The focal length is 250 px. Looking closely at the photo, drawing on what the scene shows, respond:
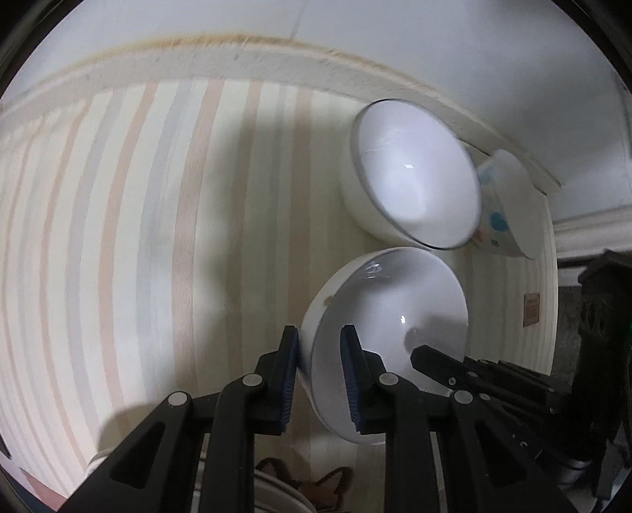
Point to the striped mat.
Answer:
(154, 236)

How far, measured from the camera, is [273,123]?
17.8cm

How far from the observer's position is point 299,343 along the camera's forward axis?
109 mm

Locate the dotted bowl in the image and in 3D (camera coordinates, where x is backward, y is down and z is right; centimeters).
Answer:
(505, 203), at (-16.5, -4.8, 16.3)

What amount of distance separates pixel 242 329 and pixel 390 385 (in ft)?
0.374

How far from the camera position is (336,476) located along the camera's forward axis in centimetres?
16.2

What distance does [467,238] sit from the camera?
0.145 m

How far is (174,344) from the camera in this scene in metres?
0.141

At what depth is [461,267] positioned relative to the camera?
8.77 inches

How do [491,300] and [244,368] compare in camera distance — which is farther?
[491,300]

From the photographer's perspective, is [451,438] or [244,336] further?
[244,336]

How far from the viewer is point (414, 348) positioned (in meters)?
0.144

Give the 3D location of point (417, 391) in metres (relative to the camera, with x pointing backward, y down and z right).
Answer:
(-0.067, 0.043, 0.033)

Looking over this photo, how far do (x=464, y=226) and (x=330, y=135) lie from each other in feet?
0.421

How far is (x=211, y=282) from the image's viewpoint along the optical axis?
0.154m

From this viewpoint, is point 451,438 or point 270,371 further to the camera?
point 270,371

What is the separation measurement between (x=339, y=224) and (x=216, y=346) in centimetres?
12.5

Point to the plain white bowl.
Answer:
[380, 313]

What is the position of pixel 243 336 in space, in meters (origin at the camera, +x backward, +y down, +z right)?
(-0.157, 0.054, -0.049)

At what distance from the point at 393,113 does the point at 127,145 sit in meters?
0.203
